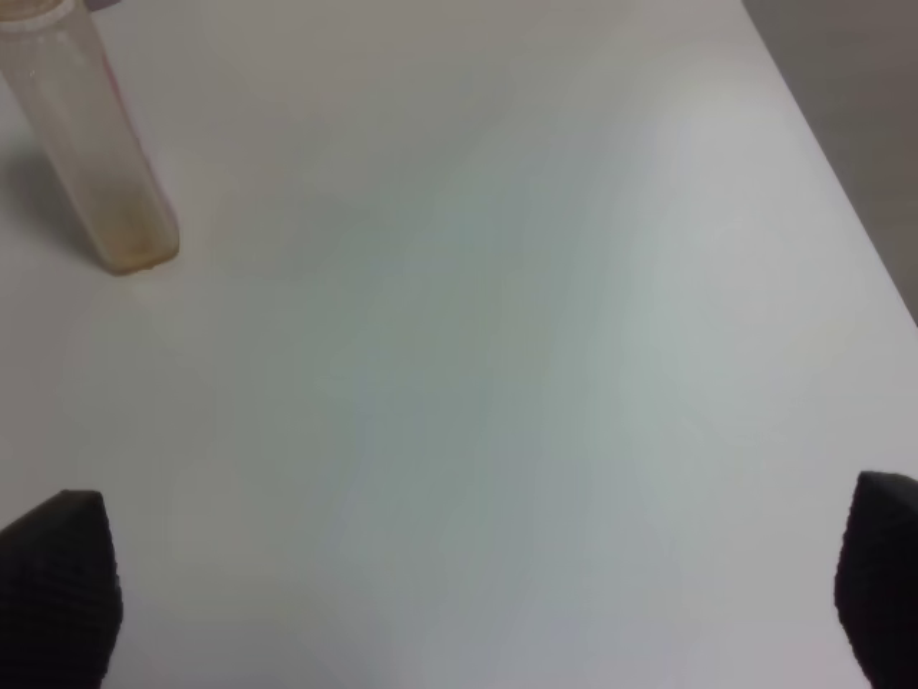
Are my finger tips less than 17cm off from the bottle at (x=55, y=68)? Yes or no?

No.

